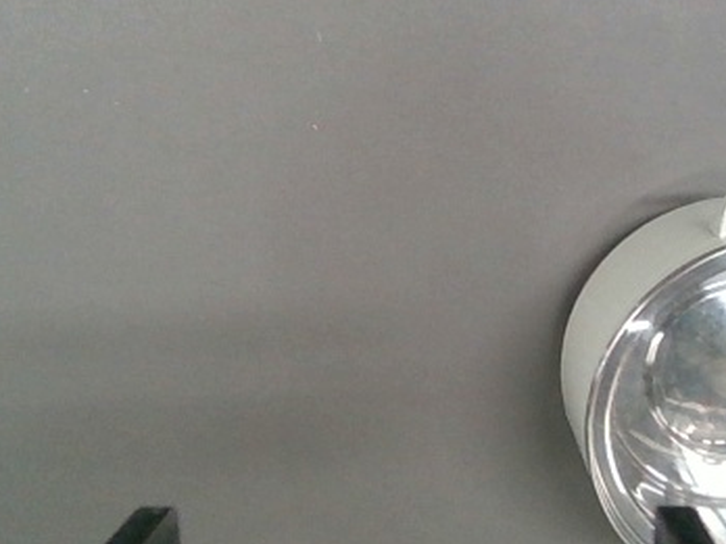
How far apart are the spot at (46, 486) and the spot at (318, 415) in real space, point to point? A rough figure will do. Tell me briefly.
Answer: It's about 23 cm.
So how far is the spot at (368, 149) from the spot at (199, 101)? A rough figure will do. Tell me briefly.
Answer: They're about 12 cm apart.
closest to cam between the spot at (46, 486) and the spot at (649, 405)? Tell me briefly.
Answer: The spot at (649, 405) is nearer.
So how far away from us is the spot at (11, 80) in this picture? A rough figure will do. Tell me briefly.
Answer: Around 60 cm.
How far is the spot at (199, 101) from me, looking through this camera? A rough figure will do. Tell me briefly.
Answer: The spot at (199, 101) sits about 59 cm away.
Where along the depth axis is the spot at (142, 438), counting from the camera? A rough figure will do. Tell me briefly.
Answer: I'd estimate 66 cm.
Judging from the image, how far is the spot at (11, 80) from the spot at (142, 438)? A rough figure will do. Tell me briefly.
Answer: Just about 28 cm.
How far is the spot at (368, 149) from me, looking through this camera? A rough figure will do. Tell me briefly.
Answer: It's about 58 cm away.
